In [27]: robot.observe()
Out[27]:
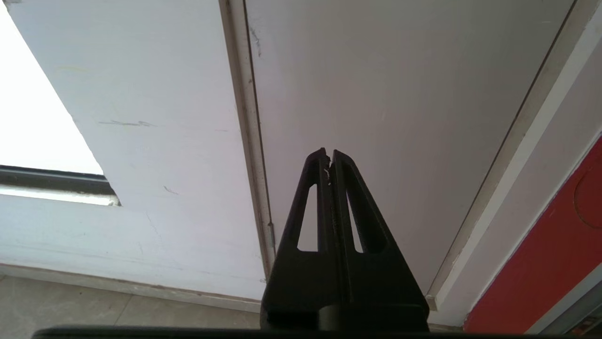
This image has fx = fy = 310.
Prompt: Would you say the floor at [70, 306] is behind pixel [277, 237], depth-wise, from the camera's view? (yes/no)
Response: Yes.

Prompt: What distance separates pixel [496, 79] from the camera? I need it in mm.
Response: 530

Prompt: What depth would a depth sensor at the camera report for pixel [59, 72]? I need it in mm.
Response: 615

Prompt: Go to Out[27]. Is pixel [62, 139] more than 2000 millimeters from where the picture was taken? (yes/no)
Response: No.

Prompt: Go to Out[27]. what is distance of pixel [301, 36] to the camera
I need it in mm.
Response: 539

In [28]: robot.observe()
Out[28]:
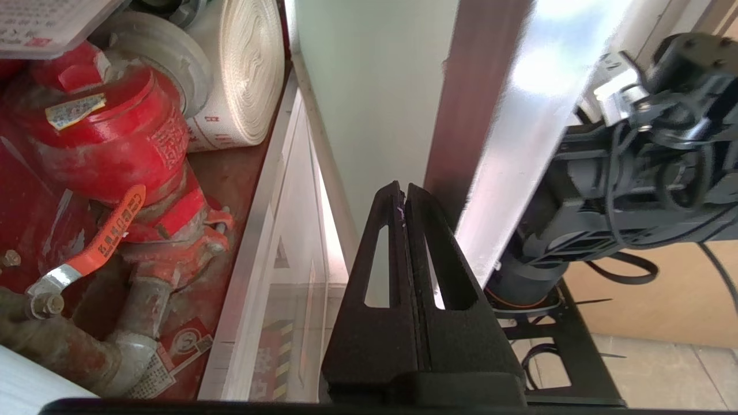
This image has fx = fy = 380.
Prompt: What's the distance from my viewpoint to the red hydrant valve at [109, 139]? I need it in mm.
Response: 271

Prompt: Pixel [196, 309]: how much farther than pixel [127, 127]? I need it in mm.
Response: 117

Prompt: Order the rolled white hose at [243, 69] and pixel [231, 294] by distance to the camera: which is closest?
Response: pixel [231, 294]

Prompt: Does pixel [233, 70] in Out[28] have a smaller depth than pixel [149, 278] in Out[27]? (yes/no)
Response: Yes.

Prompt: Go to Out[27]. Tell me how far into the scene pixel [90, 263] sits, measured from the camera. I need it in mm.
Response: 1122

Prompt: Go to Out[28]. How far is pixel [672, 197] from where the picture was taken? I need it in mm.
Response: 298

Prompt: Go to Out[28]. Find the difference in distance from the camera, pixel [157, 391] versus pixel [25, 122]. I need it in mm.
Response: 85

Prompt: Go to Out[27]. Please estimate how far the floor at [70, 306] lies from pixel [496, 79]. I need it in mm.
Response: 1538

